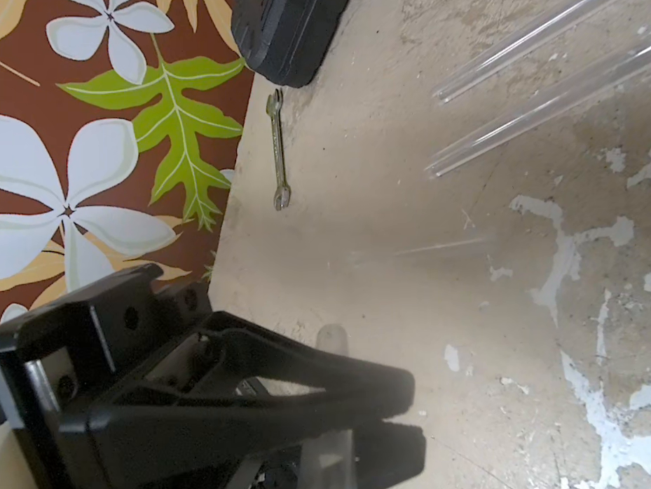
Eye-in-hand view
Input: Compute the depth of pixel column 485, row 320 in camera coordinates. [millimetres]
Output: 285 millimetres or so.
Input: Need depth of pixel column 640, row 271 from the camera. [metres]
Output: Roughly 0.221 metres from the viewpoint.
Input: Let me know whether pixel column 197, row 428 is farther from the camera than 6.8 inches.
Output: No.
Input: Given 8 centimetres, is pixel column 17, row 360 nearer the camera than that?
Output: No.
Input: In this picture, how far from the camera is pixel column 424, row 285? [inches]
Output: Somewhere near 13.1 inches.
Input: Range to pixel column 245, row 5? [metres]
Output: The depth is 0.523 metres.
